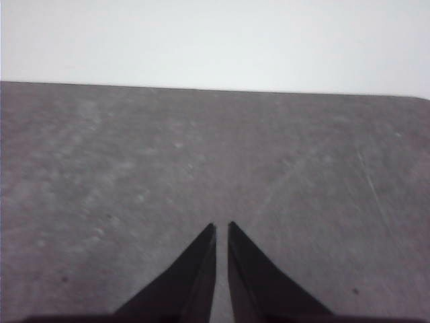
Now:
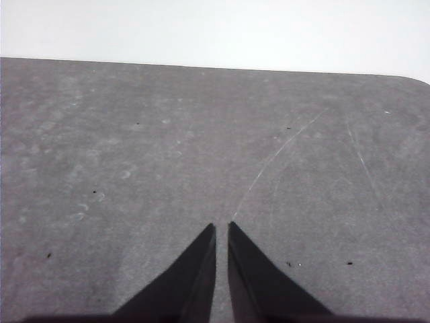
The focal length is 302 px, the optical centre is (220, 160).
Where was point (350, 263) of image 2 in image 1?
[355, 290]
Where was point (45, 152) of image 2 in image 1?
[65, 176]
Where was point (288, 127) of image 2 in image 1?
[298, 151]
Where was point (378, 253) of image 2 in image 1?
[385, 282]
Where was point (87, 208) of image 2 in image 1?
[101, 233]
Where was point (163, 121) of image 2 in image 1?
[176, 145]
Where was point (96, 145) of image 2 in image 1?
[112, 169]
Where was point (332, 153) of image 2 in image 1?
[341, 177]
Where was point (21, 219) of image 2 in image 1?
[40, 243]
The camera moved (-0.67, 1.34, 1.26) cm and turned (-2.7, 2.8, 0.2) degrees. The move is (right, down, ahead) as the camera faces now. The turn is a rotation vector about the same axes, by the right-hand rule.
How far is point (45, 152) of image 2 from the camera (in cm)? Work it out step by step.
In image 1: (65, 176)
Lens distortion: small
Without the rotation = (65, 176) rotated by (2.7, -2.8, -0.2) degrees = (46, 163)
Parallax in y = 163 - 152 = 11 px
Pixels from centre = 163 - 160 = 3 px
Depth = (focal length × move down - pixels from centre × move ahead) / parallax = (302 × 1.34 - 3 × 1.26) / 11 = (404.68 - 3.78) / 11 = 400.9 / 11 = 36.4 cm
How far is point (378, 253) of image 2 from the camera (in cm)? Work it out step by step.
In image 1: (385, 282)
Lens distortion: small
Without the rotation = (385, 282) rotated by (2.7, -2.8, -0.2) degrees = (364, 262)
Parallax in x = 364 - 378 = -14 px
Pixels from centre = 364 - 220 = 144 px
Depth = (focal length × move right - pixels from centre × move ahead) / parallax = (302 × (-0.67) - 144 × 1.26) / (-14) = (-202.34 - 181.44) / (-14) = -383.78 / (-14) = 27.4 cm
